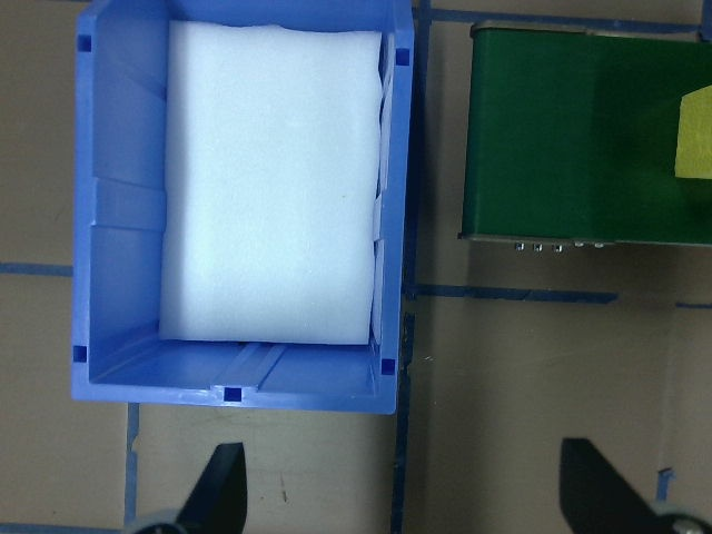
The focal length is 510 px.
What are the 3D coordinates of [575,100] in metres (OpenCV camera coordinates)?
(0.160, -0.124, 0.382)

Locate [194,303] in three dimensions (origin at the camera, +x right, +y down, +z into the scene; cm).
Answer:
(-13.4, 2.9, 41.4)

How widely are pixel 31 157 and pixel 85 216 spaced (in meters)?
0.16

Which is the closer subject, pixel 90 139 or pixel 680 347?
pixel 90 139

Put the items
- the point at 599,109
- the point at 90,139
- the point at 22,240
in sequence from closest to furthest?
the point at 90,139, the point at 599,109, the point at 22,240

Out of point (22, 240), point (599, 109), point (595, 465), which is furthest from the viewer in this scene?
point (22, 240)

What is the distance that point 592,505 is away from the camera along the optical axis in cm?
12.1

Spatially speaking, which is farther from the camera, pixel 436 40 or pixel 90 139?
pixel 436 40

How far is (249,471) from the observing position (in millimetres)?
459

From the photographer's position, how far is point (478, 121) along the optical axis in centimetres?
38.5

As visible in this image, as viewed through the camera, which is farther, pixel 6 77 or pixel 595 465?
pixel 6 77

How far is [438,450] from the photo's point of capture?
0.46m

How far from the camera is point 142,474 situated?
0.46m

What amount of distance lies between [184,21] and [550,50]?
280mm

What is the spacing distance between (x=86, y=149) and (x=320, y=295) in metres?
0.19

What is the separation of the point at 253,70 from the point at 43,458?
0.38 metres

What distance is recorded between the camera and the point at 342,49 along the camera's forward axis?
0.41 meters

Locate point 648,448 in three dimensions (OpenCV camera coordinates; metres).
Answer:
(0.263, 0.166, 0.470)

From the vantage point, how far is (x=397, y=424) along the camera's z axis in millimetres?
459

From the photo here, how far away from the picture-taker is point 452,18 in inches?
16.90

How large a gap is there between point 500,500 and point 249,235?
12.85 inches

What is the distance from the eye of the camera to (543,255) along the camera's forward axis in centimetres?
45.0

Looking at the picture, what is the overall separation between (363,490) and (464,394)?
12.6 centimetres
